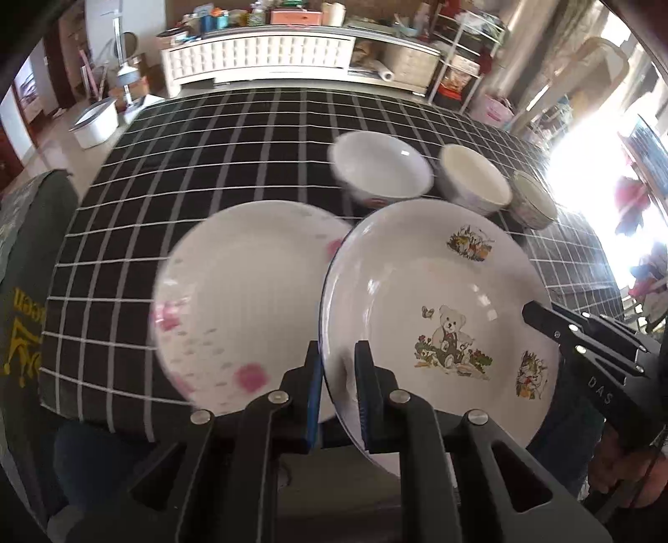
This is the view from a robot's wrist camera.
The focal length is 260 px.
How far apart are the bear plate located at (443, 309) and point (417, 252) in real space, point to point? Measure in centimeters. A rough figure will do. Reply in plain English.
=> About 4cm, straight-line.
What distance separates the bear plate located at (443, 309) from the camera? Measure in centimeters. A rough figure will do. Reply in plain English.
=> 16cm, roughly.
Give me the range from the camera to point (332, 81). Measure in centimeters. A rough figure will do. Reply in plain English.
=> Its depth is about 130cm.
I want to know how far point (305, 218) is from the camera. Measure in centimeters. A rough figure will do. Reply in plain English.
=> Looks like 22cm.
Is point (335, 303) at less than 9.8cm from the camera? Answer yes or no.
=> no
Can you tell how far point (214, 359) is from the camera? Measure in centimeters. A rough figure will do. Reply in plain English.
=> It's 17cm away.
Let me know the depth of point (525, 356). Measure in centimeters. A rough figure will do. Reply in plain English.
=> 15cm, roughly.
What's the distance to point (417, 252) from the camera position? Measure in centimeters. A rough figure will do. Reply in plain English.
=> Estimated at 17cm.
